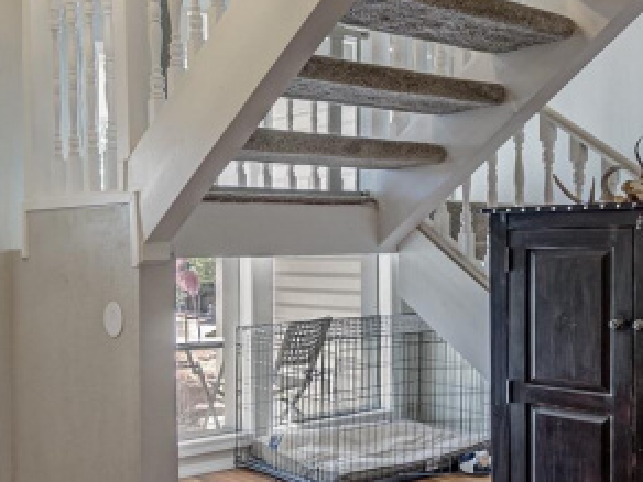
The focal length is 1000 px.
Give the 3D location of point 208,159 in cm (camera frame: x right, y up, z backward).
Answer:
(-32, 24, -293)

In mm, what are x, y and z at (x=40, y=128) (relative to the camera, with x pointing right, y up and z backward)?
(-1090, 441, -4027)

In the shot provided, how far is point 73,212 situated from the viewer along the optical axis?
3.70 metres

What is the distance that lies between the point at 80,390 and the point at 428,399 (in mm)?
2423

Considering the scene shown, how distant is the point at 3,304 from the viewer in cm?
420

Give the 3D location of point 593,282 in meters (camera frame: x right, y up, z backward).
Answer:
(0.77, -0.12, -2.77)

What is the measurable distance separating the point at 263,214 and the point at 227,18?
3.18 feet

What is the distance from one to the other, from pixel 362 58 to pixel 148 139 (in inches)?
40.6

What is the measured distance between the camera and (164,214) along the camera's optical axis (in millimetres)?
3137

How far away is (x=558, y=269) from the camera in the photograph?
2869 mm

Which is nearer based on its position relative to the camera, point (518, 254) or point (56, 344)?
point (518, 254)

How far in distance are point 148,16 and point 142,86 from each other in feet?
0.75

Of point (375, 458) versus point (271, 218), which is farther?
point (375, 458)

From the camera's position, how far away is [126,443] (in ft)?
11.0

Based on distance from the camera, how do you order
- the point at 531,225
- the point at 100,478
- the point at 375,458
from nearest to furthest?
the point at 531,225 → the point at 100,478 → the point at 375,458

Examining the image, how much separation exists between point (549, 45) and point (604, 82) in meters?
1.62

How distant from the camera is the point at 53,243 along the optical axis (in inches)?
152

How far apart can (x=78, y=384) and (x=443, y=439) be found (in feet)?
6.74

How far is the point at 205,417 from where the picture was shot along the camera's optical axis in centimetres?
493

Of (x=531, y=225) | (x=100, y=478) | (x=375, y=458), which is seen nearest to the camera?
(x=531, y=225)

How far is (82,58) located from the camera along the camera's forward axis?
11.9 ft

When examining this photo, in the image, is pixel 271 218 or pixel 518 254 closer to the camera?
pixel 518 254

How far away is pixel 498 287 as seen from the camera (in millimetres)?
3058
